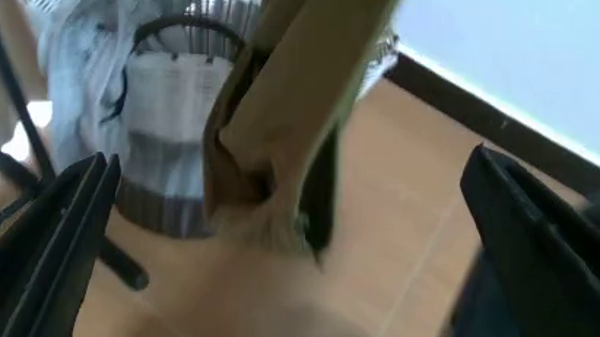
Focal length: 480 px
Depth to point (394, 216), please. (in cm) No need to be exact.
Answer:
Somewhere near 101 centimetres.
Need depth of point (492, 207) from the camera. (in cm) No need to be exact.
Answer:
Roughly 18 centimetres.
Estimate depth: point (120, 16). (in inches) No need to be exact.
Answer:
That's 18 inches.
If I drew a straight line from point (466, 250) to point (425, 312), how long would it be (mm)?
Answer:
I get 181 millimetres.
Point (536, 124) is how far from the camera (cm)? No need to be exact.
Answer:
Somewhere near 115 centimetres.
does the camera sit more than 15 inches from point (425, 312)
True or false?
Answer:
True.
